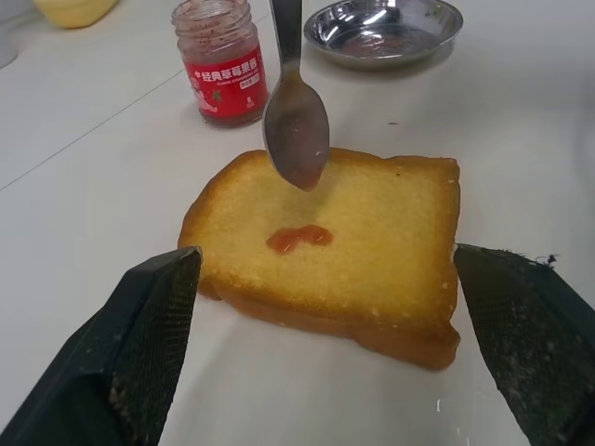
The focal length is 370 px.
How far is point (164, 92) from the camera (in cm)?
35.1
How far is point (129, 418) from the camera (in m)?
0.062
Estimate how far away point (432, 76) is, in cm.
31.0
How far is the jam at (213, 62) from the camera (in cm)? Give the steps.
Physical size ≈ 5.4 cm
Endpoints: (186, 69), (260, 51)
Apparent size = √((260 − 186)² + (69 − 51)²) = 76 px
Depth = focal length × physical size ÷ apparent size = 370 × 5.4 ÷ 76 = 26.3 cm
